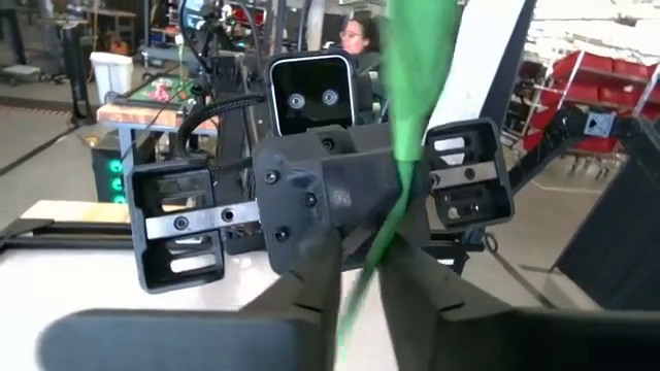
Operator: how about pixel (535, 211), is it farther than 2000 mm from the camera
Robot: yes
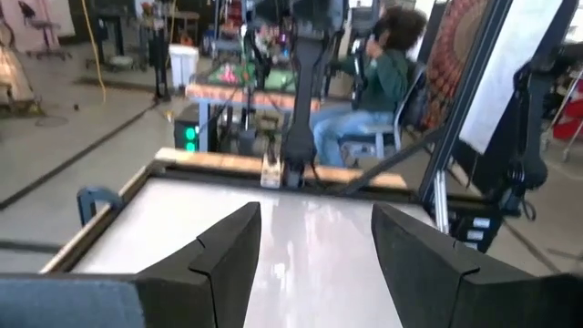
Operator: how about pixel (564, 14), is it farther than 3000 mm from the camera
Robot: no
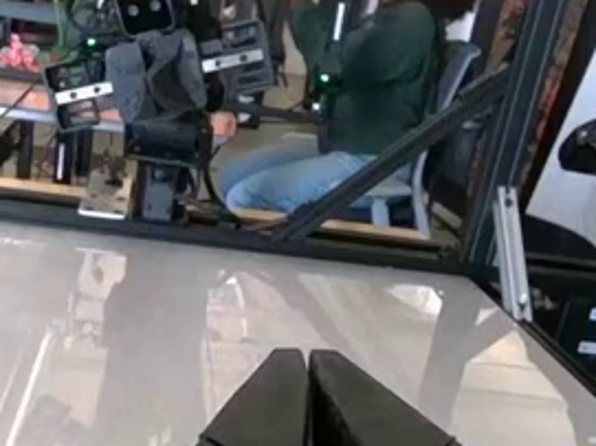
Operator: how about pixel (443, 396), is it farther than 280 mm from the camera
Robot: yes
